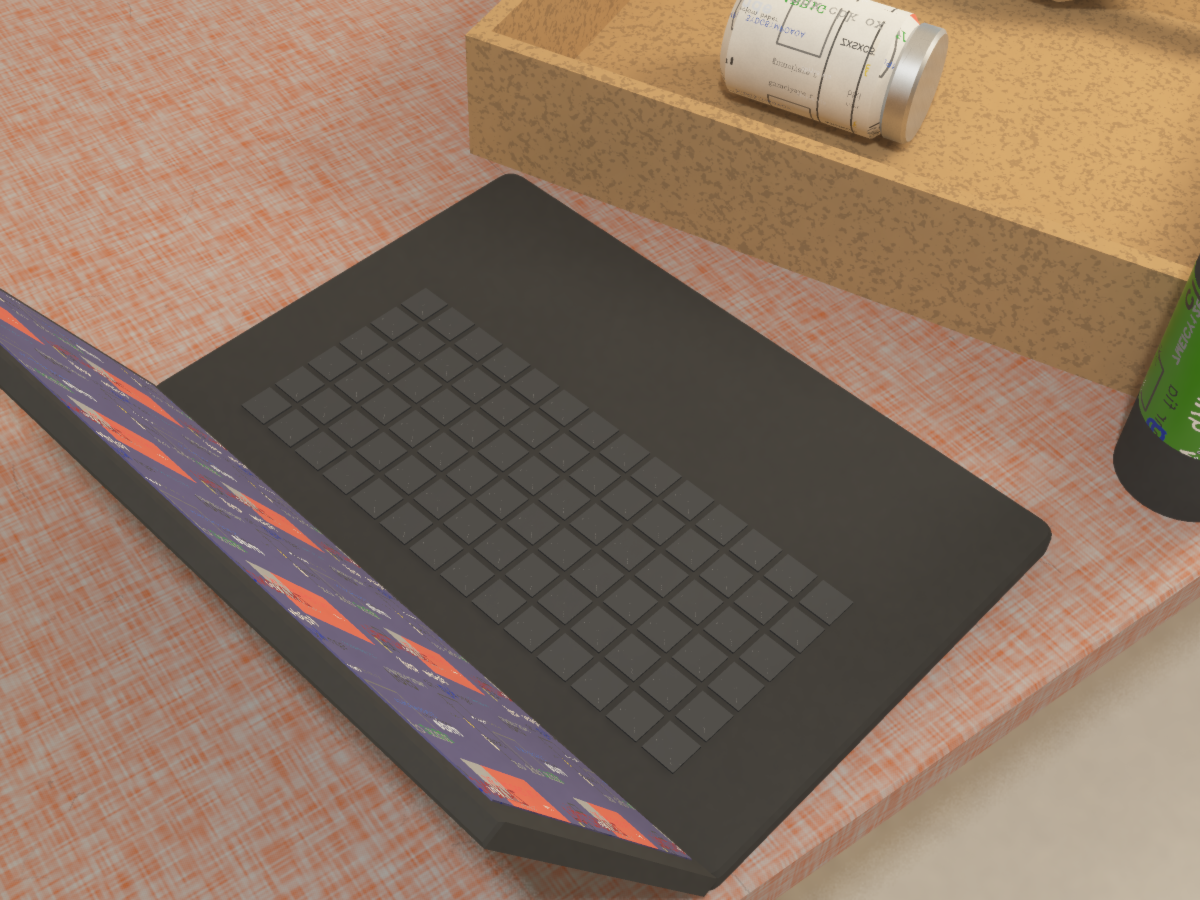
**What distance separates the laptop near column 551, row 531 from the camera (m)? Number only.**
0.646

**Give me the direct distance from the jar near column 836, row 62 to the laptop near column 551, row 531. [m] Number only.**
0.320

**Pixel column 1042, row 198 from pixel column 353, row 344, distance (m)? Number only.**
0.378

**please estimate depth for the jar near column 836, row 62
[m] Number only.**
0.802

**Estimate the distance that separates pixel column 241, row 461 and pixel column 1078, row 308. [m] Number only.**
0.388

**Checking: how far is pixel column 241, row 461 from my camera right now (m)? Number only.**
0.665

